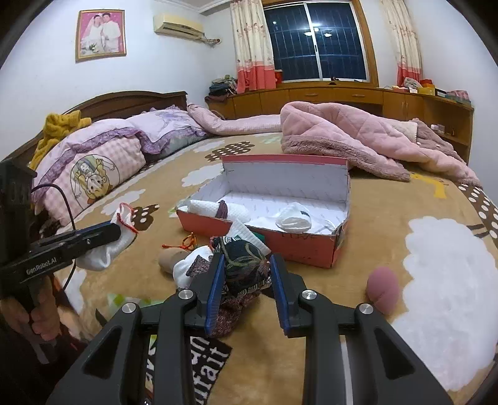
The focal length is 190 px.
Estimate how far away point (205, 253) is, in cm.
23.9
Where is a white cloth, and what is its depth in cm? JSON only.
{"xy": [294, 220], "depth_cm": 20.5}
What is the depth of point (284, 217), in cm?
21.2
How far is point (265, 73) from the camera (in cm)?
204.7
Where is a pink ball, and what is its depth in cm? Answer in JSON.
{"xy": [382, 286], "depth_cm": 14.5}
